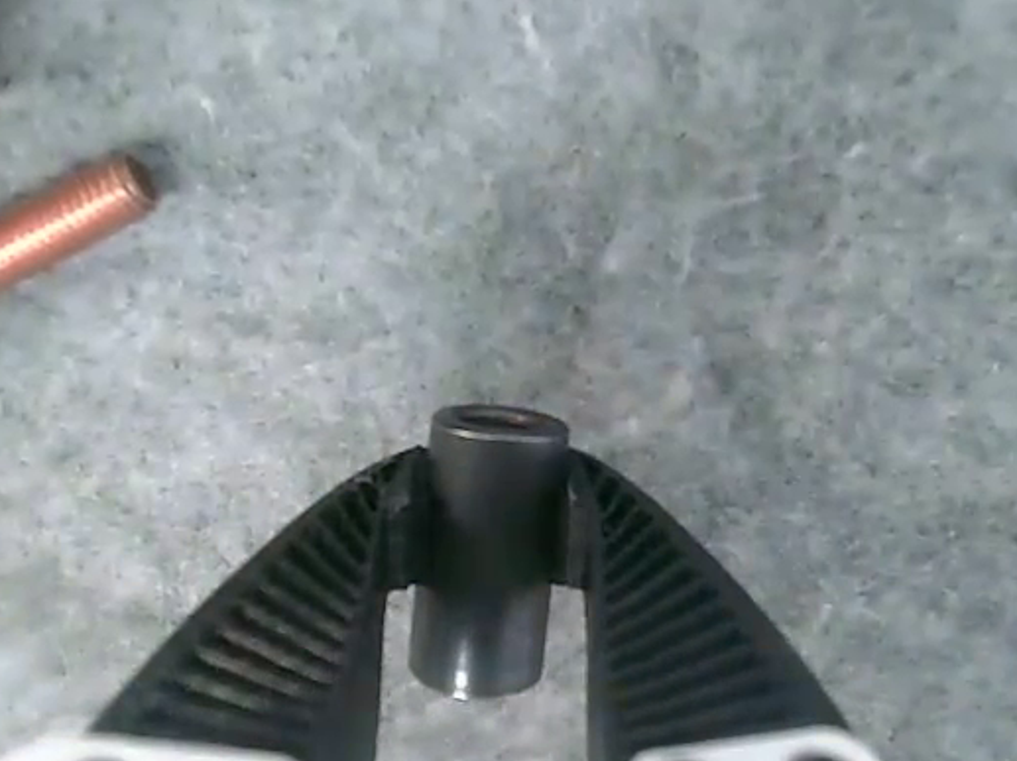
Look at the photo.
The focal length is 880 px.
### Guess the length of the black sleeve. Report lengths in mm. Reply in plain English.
Probably 39 millimeters.

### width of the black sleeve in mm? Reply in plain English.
It measures about 18 millimeters.

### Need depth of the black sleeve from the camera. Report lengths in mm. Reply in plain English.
Maybe 116 millimeters.

